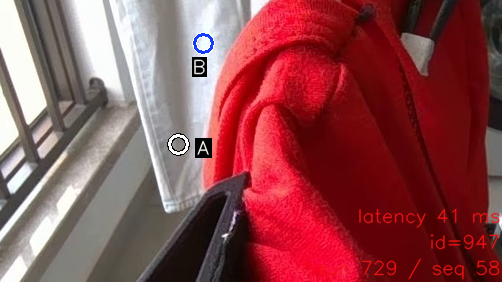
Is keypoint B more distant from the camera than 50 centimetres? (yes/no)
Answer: Yes.
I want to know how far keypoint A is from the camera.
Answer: 99.9 centimetres.
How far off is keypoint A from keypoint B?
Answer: 18.0 centimetres.
